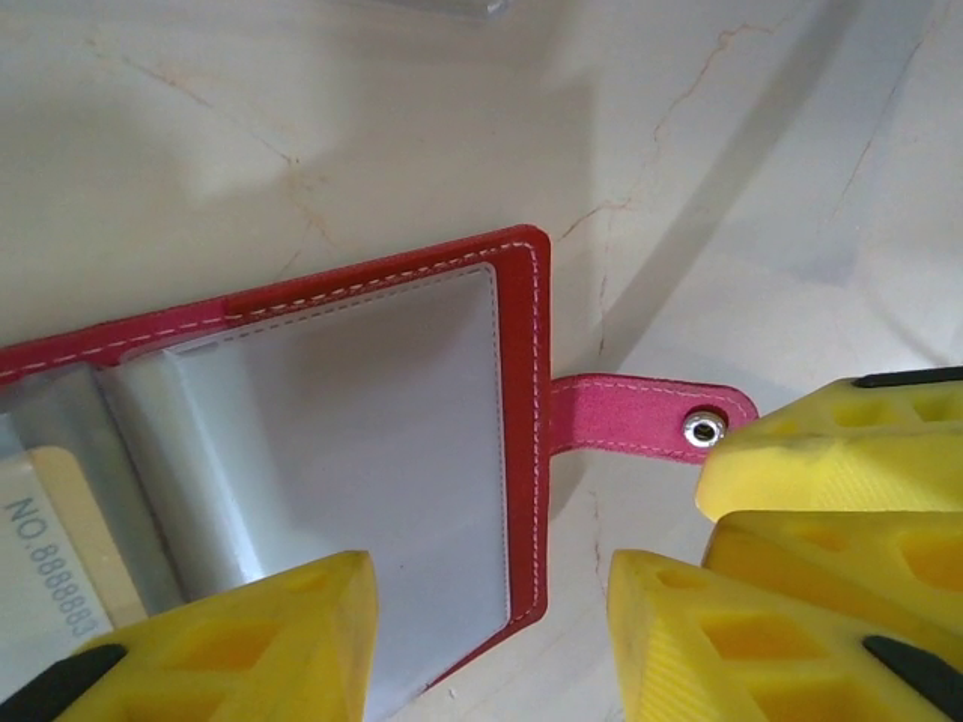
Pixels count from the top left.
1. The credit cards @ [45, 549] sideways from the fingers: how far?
5 cm left, approximately.
